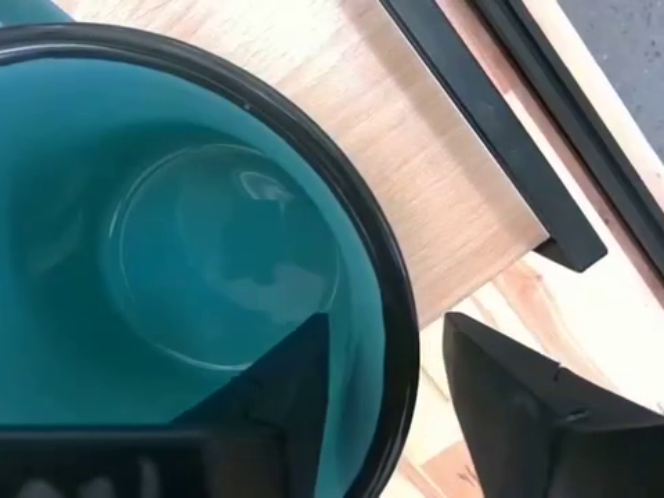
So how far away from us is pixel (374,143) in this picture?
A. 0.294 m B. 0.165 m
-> B.
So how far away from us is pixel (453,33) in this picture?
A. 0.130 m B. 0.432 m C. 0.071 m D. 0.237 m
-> A.
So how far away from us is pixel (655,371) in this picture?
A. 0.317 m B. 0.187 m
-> A.
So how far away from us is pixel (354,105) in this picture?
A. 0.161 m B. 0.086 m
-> A.
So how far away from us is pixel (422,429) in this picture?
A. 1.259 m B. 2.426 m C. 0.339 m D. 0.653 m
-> C.
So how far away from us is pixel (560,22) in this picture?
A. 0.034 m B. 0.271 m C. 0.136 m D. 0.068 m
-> B.
